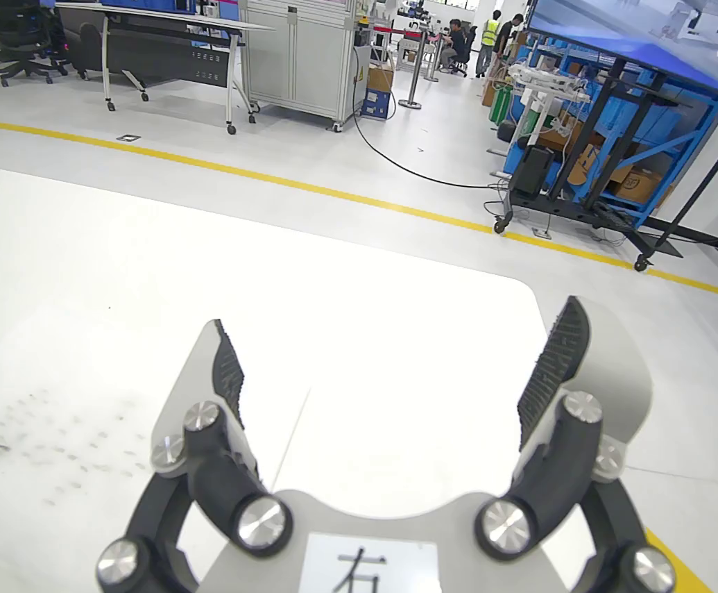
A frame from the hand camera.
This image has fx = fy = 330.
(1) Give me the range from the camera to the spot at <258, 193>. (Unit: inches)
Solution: 82.0 in
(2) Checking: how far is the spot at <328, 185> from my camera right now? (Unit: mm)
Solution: 2273 mm
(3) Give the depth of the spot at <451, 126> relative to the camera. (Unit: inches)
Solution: 151.8 in
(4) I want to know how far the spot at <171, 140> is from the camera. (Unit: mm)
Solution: 2471 mm
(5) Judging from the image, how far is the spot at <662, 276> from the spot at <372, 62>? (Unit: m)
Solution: 3.358 m
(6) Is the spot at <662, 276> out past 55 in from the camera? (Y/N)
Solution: Y
